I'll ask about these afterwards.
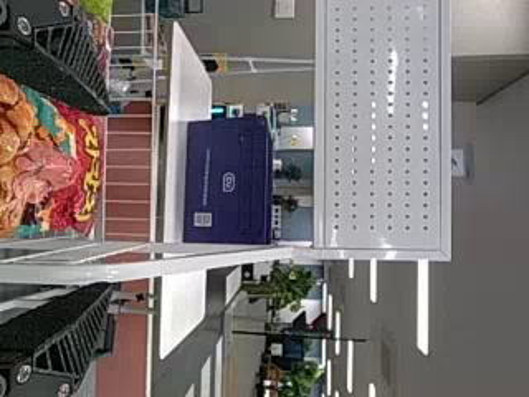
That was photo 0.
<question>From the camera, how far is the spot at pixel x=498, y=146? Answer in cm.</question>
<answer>262 cm</answer>
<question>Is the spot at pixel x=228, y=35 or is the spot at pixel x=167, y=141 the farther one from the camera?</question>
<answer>the spot at pixel x=228, y=35</answer>
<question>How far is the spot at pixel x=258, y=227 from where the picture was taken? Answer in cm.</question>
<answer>136 cm</answer>
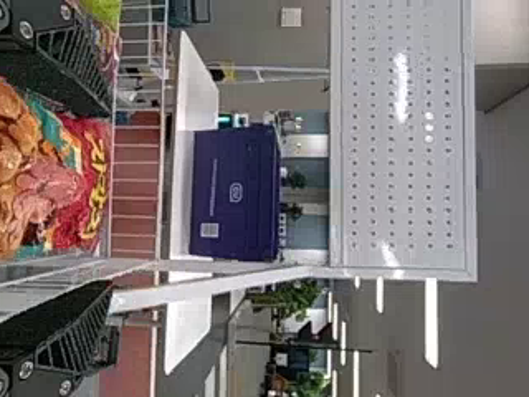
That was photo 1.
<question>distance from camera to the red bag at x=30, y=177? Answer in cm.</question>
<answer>29 cm</answer>
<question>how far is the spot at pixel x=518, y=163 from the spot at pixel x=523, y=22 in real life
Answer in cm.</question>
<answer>88 cm</answer>
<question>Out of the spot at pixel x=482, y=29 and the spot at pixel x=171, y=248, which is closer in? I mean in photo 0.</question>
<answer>the spot at pixel x=171, y=248</answer>
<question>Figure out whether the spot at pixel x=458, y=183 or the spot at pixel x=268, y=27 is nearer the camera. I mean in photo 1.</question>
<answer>the spot at pixel x=458, y=183</answer>
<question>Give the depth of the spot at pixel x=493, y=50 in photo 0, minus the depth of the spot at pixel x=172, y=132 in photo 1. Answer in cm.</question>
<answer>90 cm</answer>
